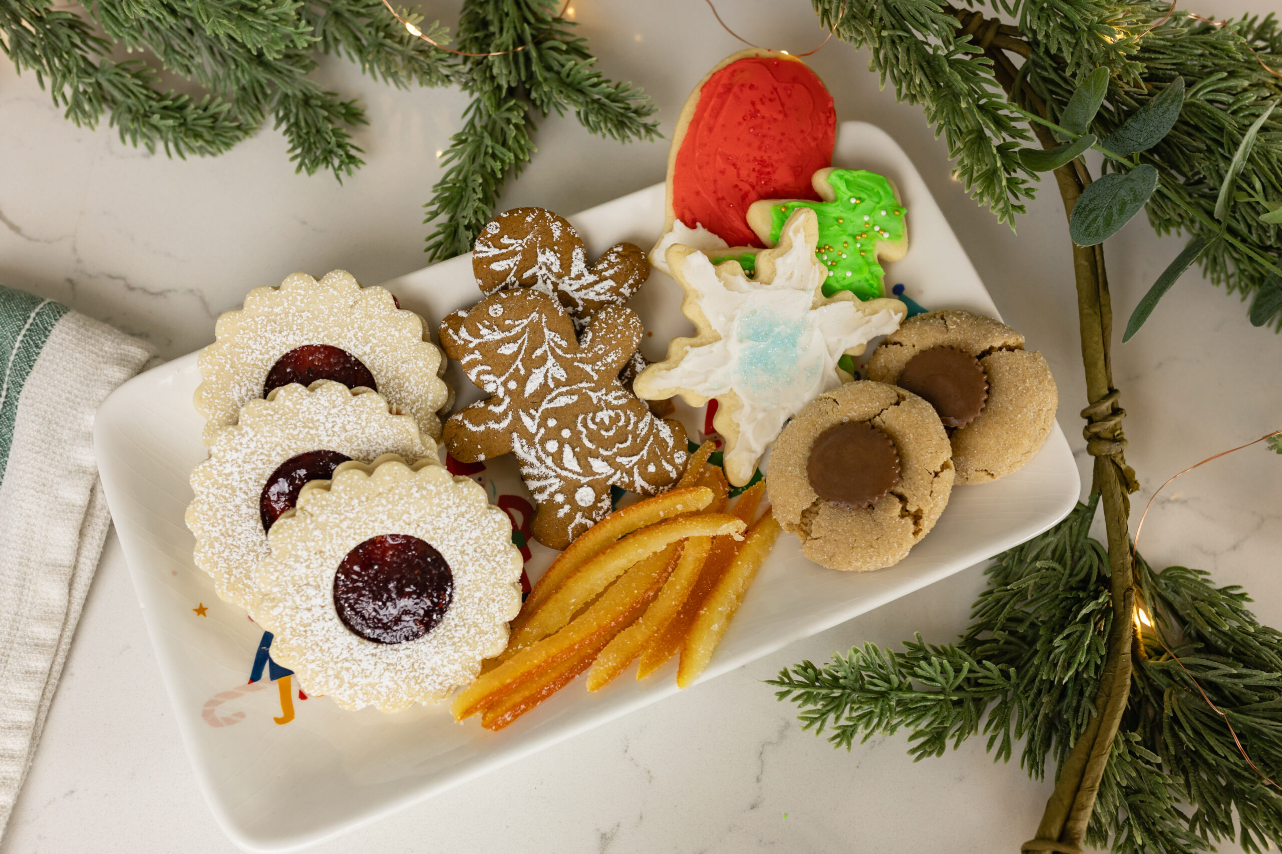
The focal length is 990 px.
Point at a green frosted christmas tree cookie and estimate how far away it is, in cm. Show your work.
Location: (845, 227)
Opposite edges: (756, 201), (905, 252)
Span in the image = √((905 − 756)² + (252 − 201)²) = 157 px
Physical span ≈ 5.1 cm
Distance from the camera = focal length × physical span / span in the image = 990 × 5.1 / 157 = 32.2 cm
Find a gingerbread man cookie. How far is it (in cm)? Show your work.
Location: (559, 407)
Opposite edges: (477, 304), (641, 494)
Span in the image = √((641 − 477)² + (494 − 304)²) = 251 px
Physical span ≈ 7.9 cm
Distance from the camera = focal length × physical span / span in the image = 990 × 7.9 / 251 = 31.2 cm
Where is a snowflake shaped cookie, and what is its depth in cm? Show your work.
Location: (761, 340)
Opposite edges: (703, 404), (826, 271)
Span in the image = √((826 − 703)² + (404 − 271)²) = 181 px
Physical span ≈ 5.8 cm
Distance from the camera = focal length × physical span / span in the image = 990 × 5.8 / 181 = 31.7 cm
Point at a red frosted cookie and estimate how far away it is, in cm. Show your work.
Location: (745, 147)
Opposite edges: (660, 268), (804, 63)
Span in the image = √((804 − 660)² + (268 − 63)²) = 251 px
Physical span ≈ 8.1 cm
Distance from the camera = focal length × physical span / span in the image = 990 × 8.1 / 251 = 31.9 cm
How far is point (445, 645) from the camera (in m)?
0.29
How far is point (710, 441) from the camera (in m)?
0.33
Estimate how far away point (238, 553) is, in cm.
29.7
